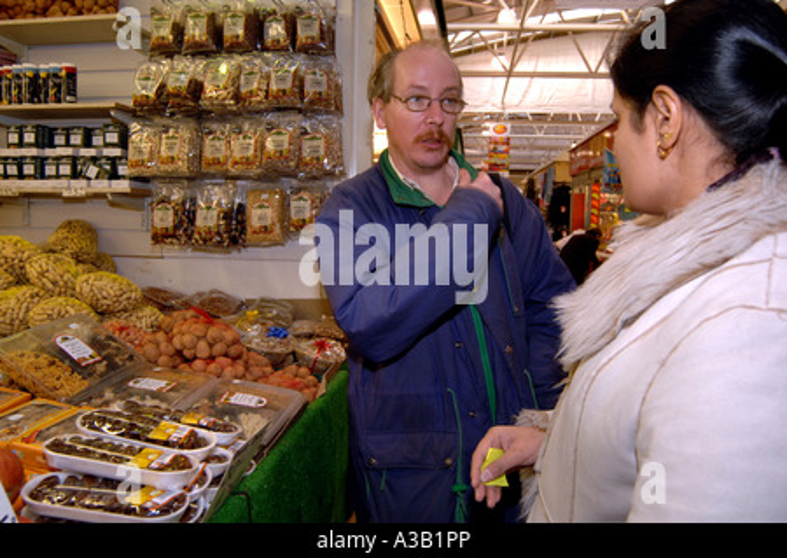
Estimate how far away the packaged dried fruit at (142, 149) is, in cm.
287.9
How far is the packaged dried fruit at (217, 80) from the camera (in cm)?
275.2
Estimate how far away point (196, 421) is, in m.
1.524
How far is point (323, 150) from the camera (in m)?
2.773
